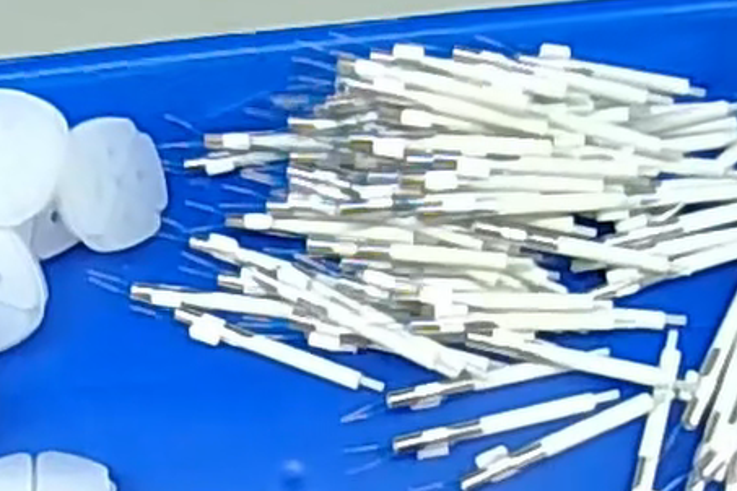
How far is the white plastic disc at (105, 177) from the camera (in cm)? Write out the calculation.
Edge pixels: (111, 116), (111, 253)
True size ≈ 3.7 cm
Size in pixels = 253 - 116 = 137 px
Focal length ≈ 1090 px
Distance from the camera = focal length · true size / size in pixels = 1090 · 3.7 / 137 = 29.4 cm
